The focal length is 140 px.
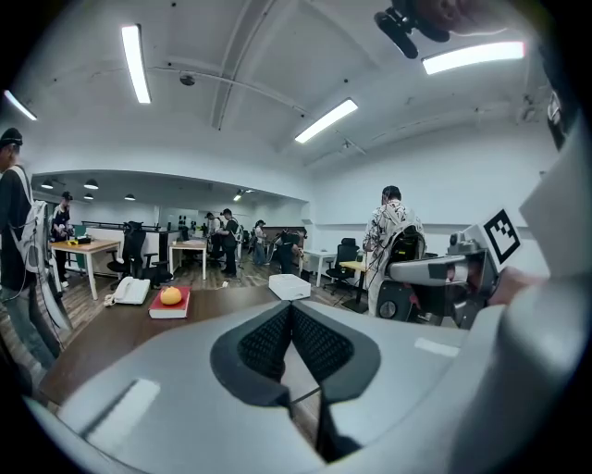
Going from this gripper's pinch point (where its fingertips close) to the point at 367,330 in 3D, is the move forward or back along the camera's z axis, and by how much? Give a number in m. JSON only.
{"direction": "back", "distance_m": 0.053}

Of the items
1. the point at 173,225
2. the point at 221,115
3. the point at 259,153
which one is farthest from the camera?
the point at 173,225

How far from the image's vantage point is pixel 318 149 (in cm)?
313.6

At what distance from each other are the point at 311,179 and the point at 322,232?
5.512 ft

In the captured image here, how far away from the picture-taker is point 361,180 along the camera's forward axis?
2.772 meters

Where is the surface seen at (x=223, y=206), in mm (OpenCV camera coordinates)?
(-2820, -1107, 5334)

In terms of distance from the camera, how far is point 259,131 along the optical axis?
9.229 feet

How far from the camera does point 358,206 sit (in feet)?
9.287

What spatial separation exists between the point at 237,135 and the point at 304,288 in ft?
11.739

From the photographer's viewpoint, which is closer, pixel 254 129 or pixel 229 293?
pixel 229 293

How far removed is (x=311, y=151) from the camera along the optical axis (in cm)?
326.7

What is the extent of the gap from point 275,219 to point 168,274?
4182 millimetres

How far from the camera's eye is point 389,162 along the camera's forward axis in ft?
7.327

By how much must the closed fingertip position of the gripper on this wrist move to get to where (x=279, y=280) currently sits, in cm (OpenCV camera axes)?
(-9.3, 28.0, 83.5)

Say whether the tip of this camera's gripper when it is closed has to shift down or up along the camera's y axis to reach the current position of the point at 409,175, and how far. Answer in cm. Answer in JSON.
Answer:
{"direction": "up", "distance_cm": 110.3}

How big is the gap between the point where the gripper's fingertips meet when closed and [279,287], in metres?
0.790

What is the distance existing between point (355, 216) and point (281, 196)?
1955mm

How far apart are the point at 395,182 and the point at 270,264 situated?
4.231m

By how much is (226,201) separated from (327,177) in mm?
4143

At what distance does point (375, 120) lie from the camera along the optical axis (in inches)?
70.88

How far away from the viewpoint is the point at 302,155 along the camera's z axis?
3525 mm

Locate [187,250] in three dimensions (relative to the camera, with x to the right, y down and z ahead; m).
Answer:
(-3.038, 0.488, 3.468)

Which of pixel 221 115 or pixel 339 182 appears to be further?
pixel 339 182

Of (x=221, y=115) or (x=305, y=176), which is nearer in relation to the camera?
(x=221, y=115)

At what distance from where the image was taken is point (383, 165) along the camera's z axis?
235.4cm

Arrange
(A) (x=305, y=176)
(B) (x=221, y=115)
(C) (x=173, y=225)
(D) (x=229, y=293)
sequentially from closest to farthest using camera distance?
(D) (x=229, y=293), (B) (x=221, y=115), (A) (x=305, y=176), (C) (x=173, y=225)

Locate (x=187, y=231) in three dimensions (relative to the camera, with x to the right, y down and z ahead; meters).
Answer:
(-3.070, -0.052, 3.520)
